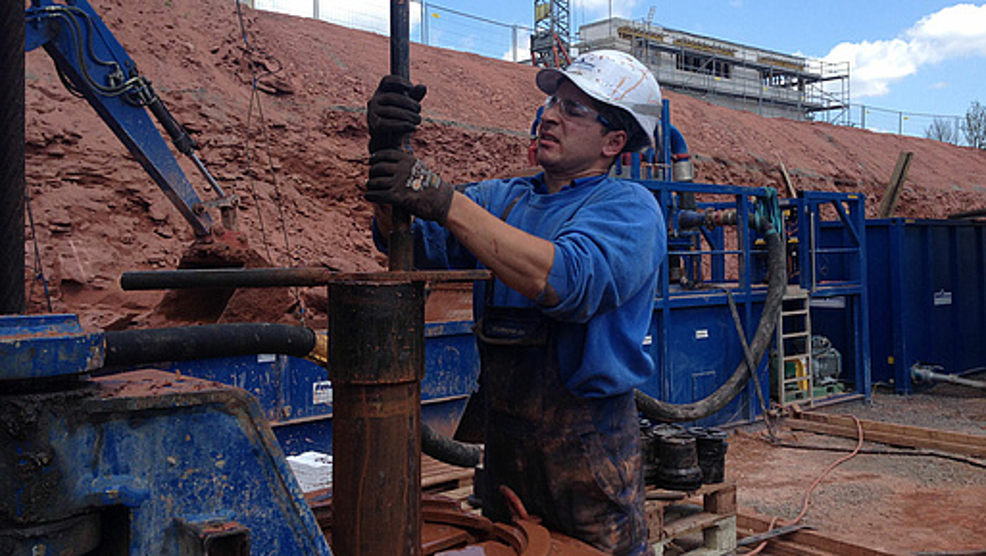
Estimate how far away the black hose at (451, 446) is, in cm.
278.6
